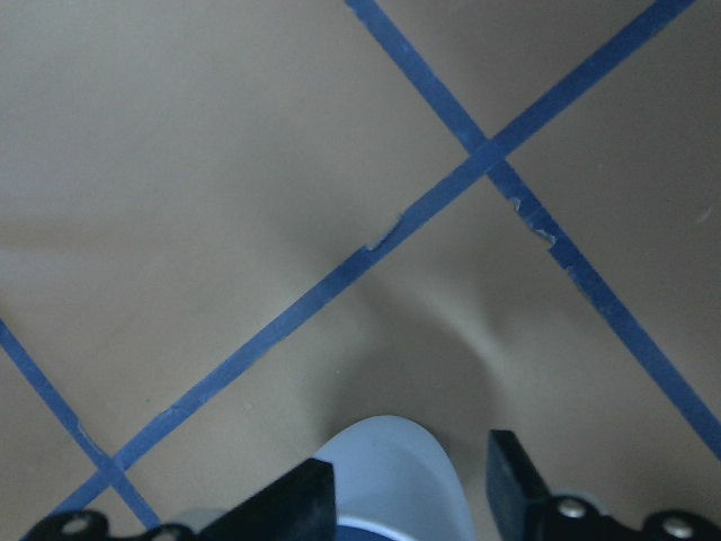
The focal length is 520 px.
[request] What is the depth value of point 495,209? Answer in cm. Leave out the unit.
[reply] 21.9
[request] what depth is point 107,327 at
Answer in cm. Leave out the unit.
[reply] 25.5
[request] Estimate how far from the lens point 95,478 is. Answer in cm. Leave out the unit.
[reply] 26.5
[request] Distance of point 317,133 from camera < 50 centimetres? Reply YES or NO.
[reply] YES
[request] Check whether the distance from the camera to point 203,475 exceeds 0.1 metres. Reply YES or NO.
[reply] YES
